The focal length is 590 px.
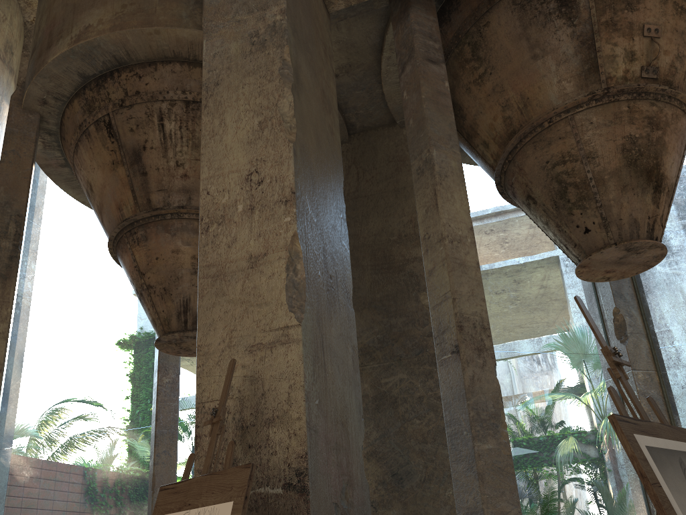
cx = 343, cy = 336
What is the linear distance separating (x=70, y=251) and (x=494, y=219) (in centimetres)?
3165

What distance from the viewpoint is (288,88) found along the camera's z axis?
367 cm

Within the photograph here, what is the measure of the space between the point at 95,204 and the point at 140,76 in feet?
5.30

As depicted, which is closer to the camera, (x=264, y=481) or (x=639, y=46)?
(x=264, y=481)

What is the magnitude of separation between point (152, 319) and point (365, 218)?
9.34 ft

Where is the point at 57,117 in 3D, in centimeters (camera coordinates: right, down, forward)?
(-341, -263, 704)

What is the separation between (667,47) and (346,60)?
3241mm

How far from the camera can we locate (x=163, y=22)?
237 inches

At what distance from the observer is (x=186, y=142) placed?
21.2 ft

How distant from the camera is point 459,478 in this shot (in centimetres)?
411

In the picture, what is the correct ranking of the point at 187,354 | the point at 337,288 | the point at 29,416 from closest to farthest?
the point at 337,288
the point at 187,354
the point at 29,416

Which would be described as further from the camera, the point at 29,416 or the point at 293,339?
the point at 29,416

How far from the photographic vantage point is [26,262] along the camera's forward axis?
112ft

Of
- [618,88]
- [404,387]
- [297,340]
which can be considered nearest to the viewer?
[297,340]

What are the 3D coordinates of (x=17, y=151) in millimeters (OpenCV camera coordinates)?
(-3690, -2096, 6666)

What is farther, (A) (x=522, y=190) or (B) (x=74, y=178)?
(B) (x=74, y=178)

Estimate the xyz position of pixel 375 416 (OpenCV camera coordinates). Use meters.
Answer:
(0.36, 0.89, 6.58)

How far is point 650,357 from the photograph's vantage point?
25.6 ft

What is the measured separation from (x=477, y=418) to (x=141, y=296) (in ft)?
14.5

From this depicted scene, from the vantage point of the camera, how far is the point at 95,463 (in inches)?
1416

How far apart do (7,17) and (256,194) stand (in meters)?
10.5

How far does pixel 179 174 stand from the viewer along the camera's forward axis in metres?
6.49

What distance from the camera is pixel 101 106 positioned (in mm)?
6549
